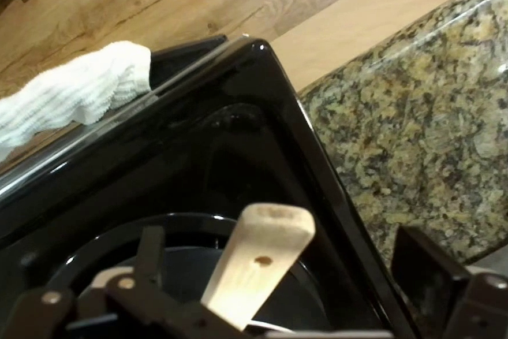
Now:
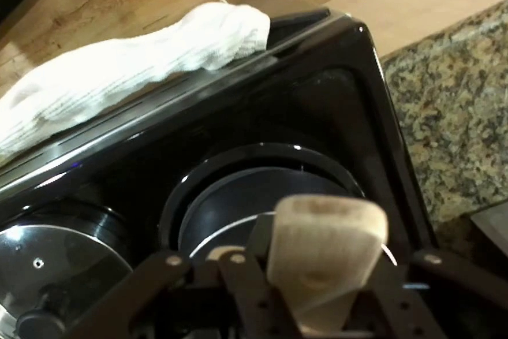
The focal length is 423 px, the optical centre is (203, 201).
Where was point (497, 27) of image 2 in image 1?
[435, 38]
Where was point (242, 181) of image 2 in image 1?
hidden
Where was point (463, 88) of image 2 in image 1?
[408, 117]
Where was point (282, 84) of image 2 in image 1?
[168, 131]
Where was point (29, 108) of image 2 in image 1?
out of view
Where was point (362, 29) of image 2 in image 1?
[263, 47]
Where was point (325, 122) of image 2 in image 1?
[238, 177]
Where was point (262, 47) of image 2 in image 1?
[145, 87]
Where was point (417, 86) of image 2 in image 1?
[351, 121]
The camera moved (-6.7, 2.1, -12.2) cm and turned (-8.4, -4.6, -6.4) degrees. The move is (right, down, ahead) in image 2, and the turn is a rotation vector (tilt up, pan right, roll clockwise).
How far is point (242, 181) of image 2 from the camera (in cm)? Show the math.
Match in image 1: hidden, so can't triangulate
Depth ≈ 42.2 cm
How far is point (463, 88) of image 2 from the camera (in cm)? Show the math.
Match in image 1: (408, 117)
Lens distortion: small
Without the rotation = (408, 117) rotated by (8.4, 4.6, 6.4) degrees = (473, 73)
Parallax in y = 73 − 88 = -15 px
Pixels from centre = 73 − 201 = -128 px
Depth = (focal length × move down − pixels from centre × move ahead) ÷ parallax = (423 × 2.1 − (-128) × (-12.2)) ÷ (-15) = (888.3 − 1561.6) ÷ (-15) = -673.3 ÷ (-15) = 44.9 cm
